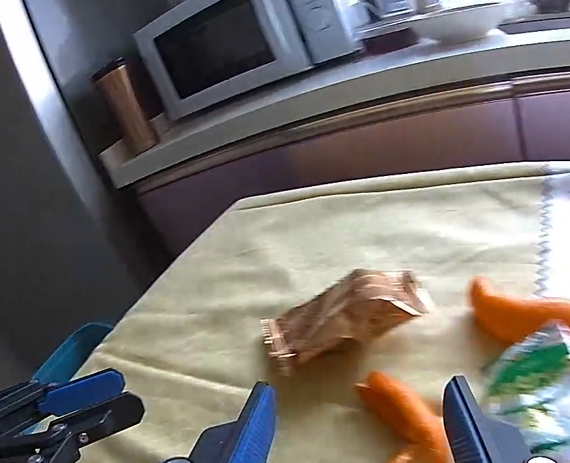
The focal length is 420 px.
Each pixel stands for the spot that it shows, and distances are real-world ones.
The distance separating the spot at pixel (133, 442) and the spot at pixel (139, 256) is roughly 66 cm.
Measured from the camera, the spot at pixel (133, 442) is 25 cm away.
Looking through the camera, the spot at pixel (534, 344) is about 15 cm away.
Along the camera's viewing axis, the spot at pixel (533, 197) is 29 cm out.
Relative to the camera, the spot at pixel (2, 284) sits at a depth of 106 cm.
